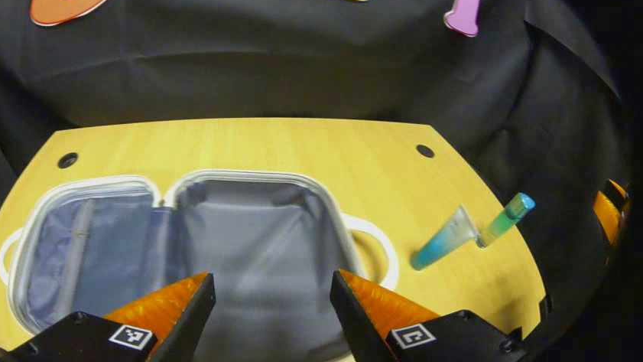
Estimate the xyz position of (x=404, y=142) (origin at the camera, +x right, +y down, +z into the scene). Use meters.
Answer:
(0.223, -0.111, 0.616)

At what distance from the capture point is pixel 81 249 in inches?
6.96

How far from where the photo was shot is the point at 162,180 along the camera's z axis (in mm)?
350

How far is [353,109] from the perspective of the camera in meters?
0.605

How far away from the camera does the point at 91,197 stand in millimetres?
226

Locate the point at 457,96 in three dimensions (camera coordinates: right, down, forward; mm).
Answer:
(420, -274, 614)

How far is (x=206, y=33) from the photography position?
35.3 centimetres

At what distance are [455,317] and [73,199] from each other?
16.71 inches

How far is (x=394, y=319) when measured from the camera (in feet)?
0.298

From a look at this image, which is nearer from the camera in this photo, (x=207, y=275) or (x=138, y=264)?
(x=207, y=275)

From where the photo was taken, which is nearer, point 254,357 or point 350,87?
point 254,357

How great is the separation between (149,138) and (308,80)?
37.8cm

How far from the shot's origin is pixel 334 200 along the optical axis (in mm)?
315

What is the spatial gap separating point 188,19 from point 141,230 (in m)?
0.434

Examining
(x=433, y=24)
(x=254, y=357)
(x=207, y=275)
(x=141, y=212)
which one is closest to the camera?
(x=207, y=275)

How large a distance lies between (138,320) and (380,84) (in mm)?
642

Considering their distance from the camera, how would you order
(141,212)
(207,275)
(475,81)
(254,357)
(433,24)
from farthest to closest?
(475,81) → (433,24) → (141,212) → (254,357) → (207,275)

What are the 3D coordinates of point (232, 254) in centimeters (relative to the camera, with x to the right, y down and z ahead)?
(-11.0, 10.7, 28.2)

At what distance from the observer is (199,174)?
0.953ft

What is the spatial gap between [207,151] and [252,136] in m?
0.108

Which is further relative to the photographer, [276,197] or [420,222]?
[420,222]

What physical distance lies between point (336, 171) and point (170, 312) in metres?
0.410

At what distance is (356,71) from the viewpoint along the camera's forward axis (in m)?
0.515
